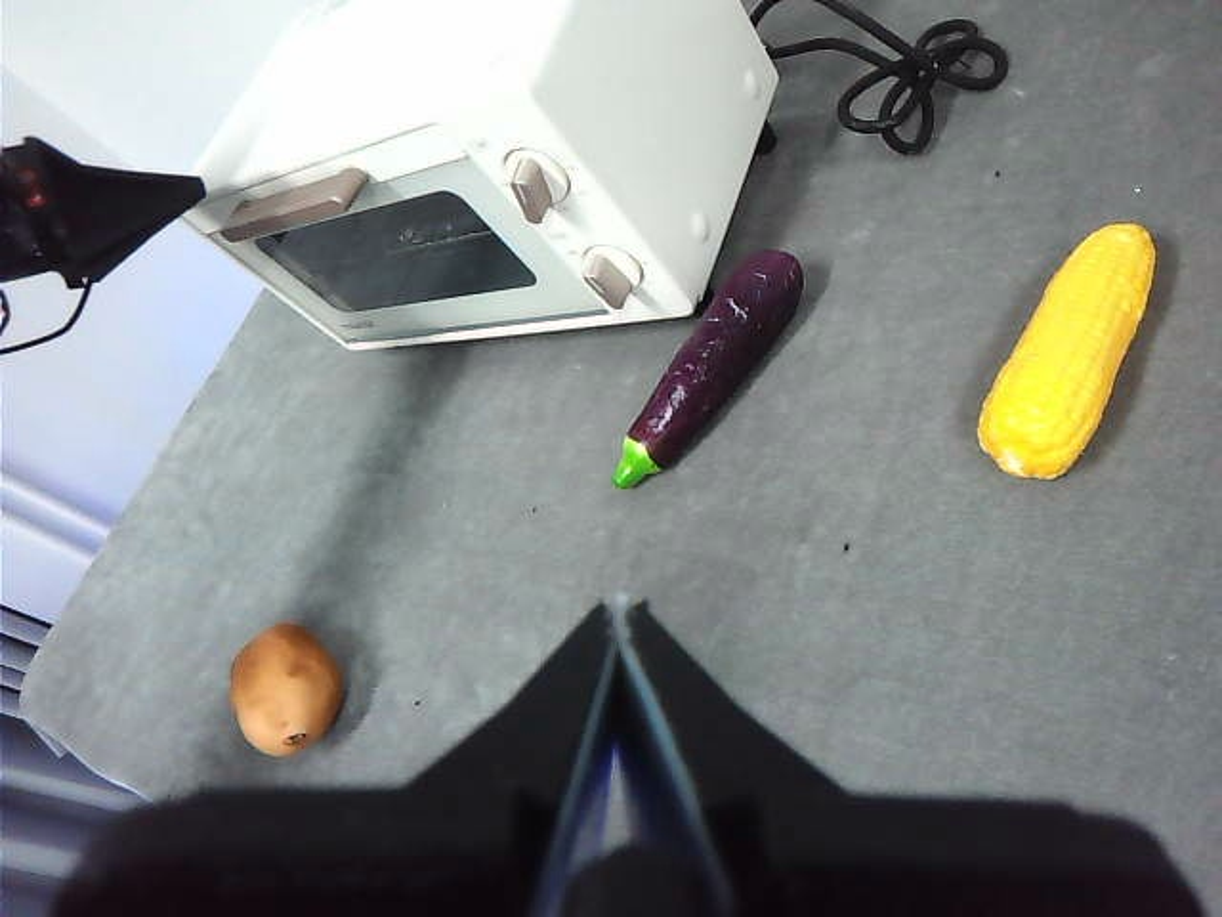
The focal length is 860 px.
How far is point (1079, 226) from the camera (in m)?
0.441
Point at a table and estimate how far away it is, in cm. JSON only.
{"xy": [480, 554], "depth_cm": 56.0}
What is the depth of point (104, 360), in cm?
138.5
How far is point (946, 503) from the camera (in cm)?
40.3
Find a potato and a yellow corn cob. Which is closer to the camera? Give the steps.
Potato: at (289, 690), depth ~ 51.6 cm
Yellow corn cob: at (1070, 348), depth ~ 36.6 cm
Depths: 36.6 < 51.6
Answer: yellow corn cob
